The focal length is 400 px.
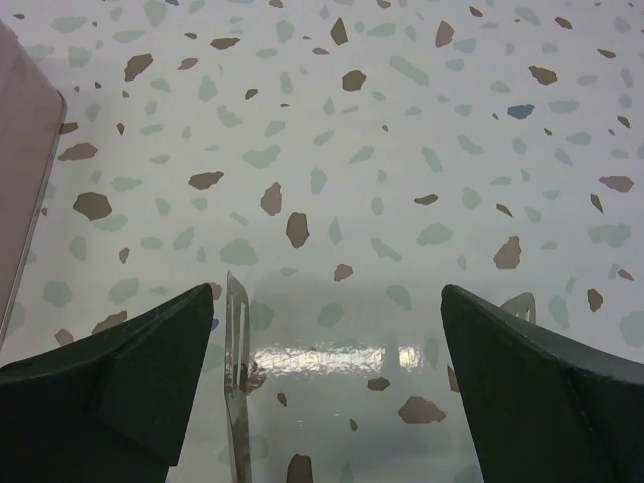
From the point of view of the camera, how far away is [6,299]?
0.189 metres

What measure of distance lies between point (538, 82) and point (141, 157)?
0.859ft

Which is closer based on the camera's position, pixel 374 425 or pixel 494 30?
pixel 374 425

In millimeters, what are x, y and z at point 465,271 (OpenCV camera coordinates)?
(72, 12, 210)

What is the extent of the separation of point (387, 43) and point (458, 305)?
215mm

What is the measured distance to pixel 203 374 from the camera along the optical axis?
18.3cm

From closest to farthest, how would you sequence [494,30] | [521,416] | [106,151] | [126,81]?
[521,416] → [106,151] → [126,81] → [494,30]

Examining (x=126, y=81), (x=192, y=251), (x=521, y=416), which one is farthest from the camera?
(x=126, y=81)

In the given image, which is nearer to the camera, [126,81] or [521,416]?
[521,416]

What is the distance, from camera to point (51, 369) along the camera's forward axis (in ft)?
0.229

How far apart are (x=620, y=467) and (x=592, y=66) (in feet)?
0.990

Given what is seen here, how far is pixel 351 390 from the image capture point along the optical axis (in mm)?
184

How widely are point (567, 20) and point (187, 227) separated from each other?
1.020ft

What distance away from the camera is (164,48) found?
26.1 centimetres

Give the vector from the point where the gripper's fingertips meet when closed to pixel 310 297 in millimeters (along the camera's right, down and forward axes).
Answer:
(-9, 7, 51)

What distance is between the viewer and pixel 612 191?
0.772ft

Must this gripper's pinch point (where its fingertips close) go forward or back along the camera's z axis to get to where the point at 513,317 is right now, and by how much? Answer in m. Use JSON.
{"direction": "back", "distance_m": 0.039}

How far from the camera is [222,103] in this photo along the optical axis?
246mm

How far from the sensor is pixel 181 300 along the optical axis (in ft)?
0.405

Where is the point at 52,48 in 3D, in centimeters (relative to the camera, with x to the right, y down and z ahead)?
(-18.2, -13.0, 25.6)

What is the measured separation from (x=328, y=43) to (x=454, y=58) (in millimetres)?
87

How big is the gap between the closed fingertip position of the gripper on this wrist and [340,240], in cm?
6.8

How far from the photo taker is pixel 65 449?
0.221 ft

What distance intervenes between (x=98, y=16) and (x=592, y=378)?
1.121 ft

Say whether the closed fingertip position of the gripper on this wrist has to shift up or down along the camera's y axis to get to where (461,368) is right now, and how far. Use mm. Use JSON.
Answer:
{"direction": "down", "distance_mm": 21}

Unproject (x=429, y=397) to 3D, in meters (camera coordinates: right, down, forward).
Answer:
(0.046, 0.070, 0.184)
